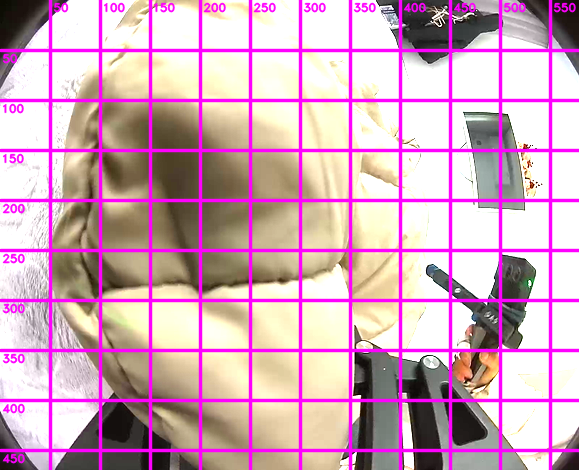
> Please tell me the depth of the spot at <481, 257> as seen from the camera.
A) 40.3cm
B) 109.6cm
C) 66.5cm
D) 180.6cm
B
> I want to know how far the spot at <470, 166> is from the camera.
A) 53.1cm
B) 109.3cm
B
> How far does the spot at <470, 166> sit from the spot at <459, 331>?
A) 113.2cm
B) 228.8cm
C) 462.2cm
A
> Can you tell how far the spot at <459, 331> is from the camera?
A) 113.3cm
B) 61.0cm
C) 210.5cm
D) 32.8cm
A
